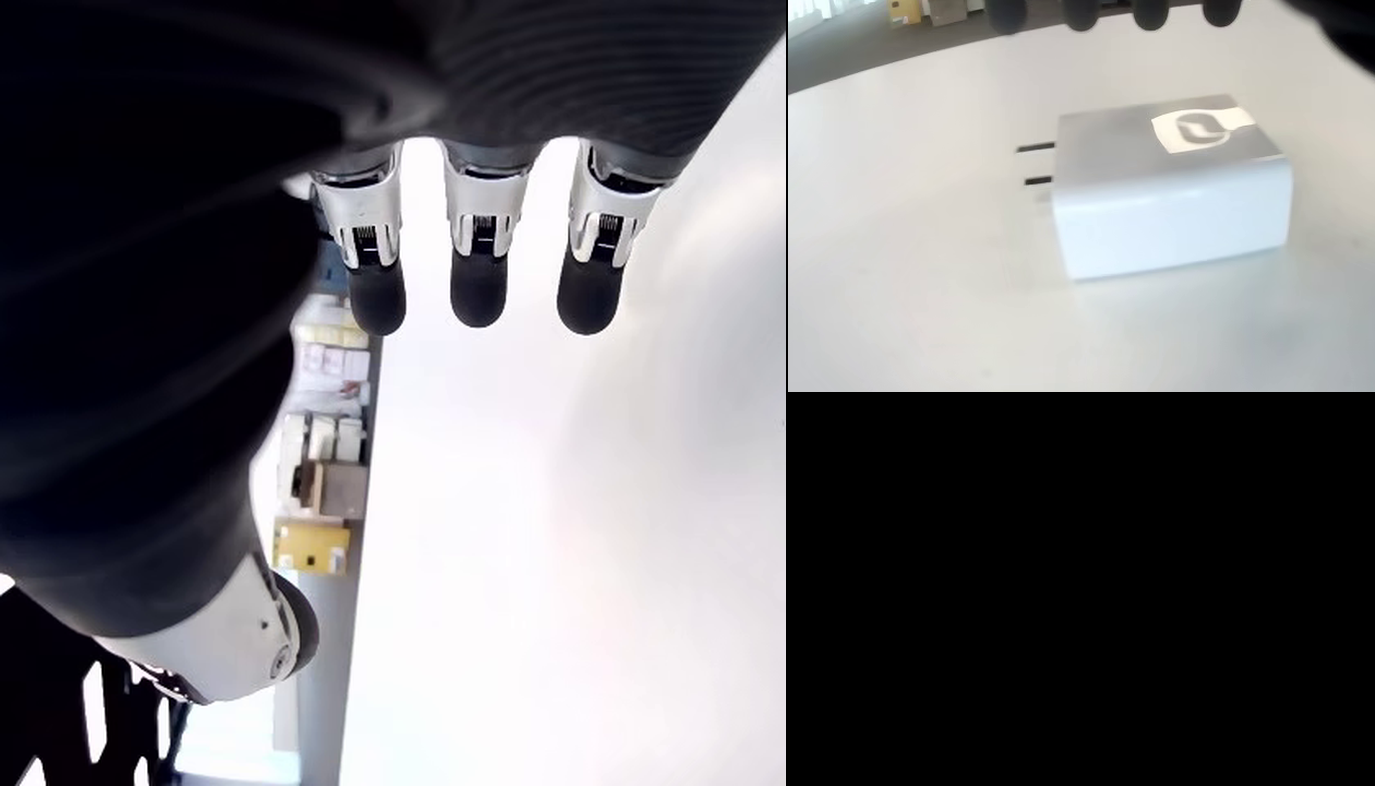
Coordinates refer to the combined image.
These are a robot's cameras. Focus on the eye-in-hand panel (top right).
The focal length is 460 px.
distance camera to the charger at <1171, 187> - 117 millimetres
